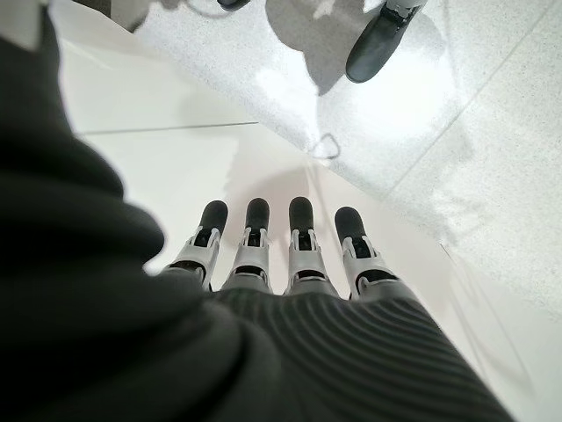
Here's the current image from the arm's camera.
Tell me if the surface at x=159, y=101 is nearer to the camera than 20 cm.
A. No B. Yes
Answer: A. No
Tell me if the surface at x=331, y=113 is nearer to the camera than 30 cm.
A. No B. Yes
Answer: A. No
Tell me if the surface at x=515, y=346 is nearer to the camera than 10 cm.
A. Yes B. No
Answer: B. No
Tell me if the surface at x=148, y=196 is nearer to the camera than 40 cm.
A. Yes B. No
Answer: A. Yes
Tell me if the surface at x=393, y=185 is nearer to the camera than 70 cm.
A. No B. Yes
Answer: B. Yes
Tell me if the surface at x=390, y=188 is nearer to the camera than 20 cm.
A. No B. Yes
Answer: A. No
